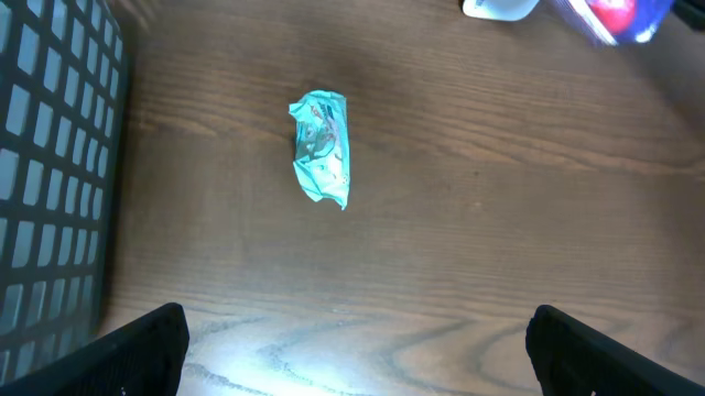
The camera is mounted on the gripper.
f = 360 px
The real-world width of the green plastic packet is close to 5.2 centimeters.
The longest measurement of the green plastic packet is around 10.6 centimeters.
Looking through the camera, the green plastic packet is about 35.0 centimeters away.
